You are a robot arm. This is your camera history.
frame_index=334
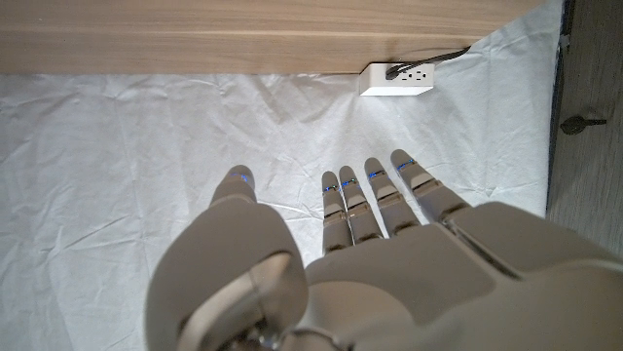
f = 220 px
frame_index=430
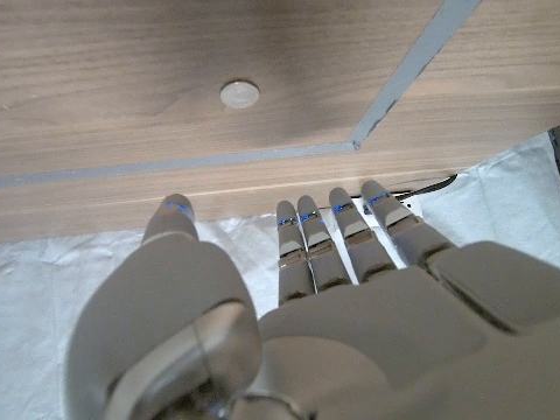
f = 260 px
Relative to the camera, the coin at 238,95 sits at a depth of 16.1 centimeters.
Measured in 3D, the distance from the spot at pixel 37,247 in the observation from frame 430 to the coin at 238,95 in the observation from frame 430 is 54.0 centimeters.
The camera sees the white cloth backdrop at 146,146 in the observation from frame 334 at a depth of 48.1 centimeters.
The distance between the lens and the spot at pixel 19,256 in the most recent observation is 45.3 centimeters.
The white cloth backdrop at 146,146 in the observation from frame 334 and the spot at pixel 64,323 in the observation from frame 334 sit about 43.9 centimeters from each other.
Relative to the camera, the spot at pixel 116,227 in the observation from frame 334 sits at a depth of 49.6 centimeters.
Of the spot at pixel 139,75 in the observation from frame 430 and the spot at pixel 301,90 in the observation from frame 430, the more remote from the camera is the spot at pixel 301,90 in the observation from frame 430.
